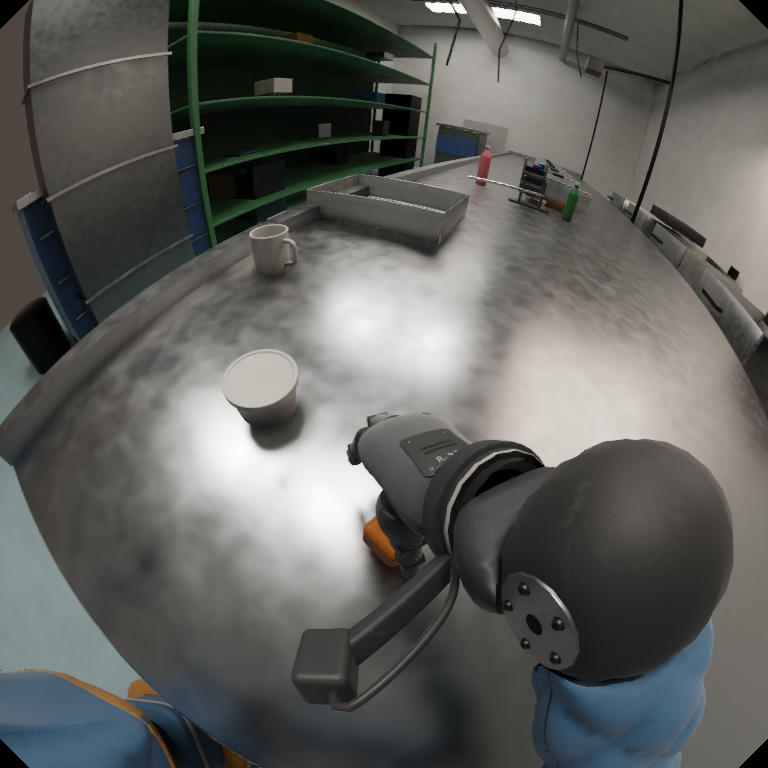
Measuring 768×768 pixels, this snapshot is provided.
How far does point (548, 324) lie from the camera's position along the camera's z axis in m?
0.627

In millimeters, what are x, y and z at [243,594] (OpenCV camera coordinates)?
(-148, 222, 258)

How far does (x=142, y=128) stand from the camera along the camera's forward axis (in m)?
1.041

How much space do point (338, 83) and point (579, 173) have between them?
5709mm

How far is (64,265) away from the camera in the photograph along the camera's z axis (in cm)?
115.3

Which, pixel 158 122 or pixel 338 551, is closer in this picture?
pixel 338 551

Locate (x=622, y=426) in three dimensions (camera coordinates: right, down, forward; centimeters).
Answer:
(42.5, 7.6, 44.6)

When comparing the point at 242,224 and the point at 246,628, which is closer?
the point at 246,628

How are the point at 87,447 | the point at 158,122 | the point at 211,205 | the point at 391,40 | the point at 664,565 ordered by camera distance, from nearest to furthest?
the point at 664,565 → the point at 87,447 → the point at 158,122 → the point at 211,205 → the point at 391,40

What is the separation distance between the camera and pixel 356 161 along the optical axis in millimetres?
4587

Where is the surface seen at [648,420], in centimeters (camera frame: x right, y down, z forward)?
(51.5, 7.1, 45.9)

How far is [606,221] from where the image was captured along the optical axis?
68.59 inches

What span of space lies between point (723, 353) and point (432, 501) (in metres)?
1.449

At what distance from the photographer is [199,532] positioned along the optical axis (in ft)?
0.969

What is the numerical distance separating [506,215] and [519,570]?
1499 mm

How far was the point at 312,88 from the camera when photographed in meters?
3.458

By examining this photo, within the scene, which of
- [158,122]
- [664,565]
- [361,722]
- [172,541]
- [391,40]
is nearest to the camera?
[664,565]

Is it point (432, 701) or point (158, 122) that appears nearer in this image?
point (432, 701)

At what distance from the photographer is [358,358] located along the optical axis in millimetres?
505

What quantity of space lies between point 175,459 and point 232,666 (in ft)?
0.889

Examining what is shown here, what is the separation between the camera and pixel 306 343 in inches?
20.50

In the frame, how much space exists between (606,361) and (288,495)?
659 millimetres

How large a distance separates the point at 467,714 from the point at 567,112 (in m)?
8.808
